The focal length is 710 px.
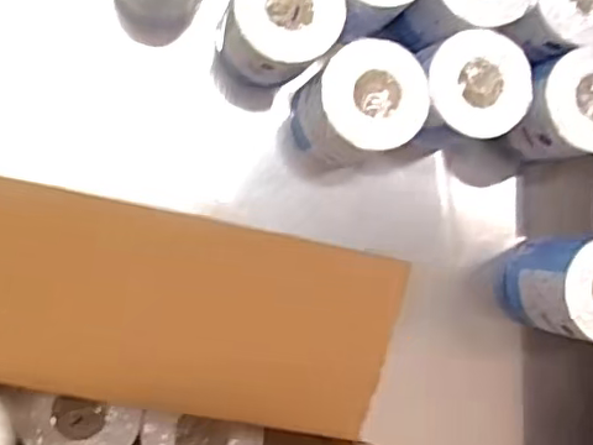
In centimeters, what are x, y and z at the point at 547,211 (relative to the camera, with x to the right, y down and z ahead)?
(28.2, -1.3, 84.3)

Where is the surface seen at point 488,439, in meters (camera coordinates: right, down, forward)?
(0.225, 0.257, 0.884)

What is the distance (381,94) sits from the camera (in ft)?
2.063

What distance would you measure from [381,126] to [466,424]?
1.237 feet

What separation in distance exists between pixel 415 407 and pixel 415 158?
0.853 feet

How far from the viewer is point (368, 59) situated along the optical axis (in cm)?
63.0

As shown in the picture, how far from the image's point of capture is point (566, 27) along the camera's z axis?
67.4 cm

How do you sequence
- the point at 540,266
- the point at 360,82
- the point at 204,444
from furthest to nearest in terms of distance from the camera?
the point at 540,266 → the point at 360,82 → the point at 204,444

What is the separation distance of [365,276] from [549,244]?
1.355ft

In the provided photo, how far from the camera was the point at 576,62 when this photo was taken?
67.7 centimetres

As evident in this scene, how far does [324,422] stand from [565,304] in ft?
1.200

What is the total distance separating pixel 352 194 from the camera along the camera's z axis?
74.4cm

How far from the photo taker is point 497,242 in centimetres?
76.7

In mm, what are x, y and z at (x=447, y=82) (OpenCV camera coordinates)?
(132, -125, 646)

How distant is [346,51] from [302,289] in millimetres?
296

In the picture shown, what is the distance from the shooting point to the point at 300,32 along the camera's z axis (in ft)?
2.008

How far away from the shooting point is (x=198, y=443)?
56.7 cm

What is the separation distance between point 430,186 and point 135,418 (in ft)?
1.241

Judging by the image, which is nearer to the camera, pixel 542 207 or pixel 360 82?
pixel 360 82

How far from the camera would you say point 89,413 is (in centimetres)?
55.2

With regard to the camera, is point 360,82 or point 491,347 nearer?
point 360,82

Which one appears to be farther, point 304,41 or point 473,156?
point 473,156

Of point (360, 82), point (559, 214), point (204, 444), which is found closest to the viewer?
point (204, 444)
